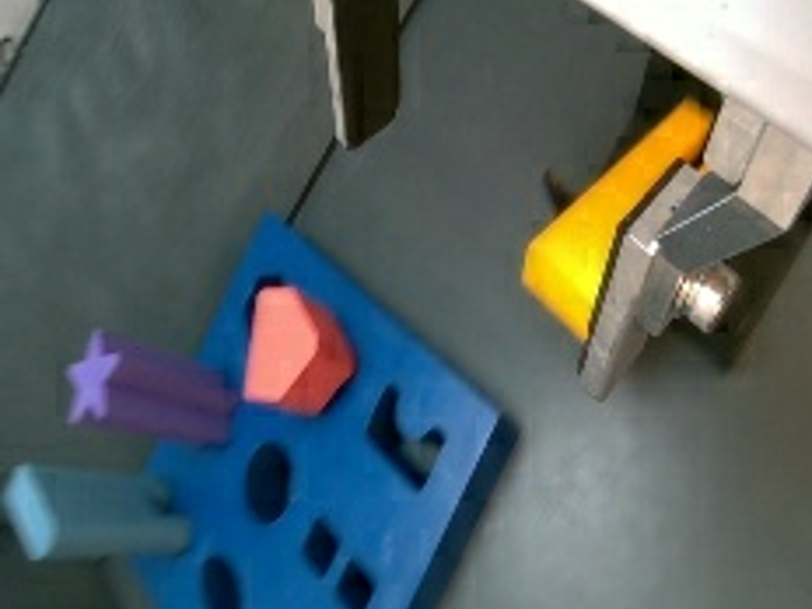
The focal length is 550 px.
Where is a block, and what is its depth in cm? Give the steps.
Pixel: (299, 355)
Edge pixels: (249, 345), (350, 357)
Span in pixels = sqrt((350 - 249)**2 + (357 - 345)**2) = 102 px
Physical span ~ 6.2 cm
Distance from the camera = focal length * physical span / span in pixels = 550 * 6.2 / 102 = 33.4 cm
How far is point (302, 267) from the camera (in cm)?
40.2
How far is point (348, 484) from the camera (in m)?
0.35
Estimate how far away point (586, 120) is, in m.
0.39
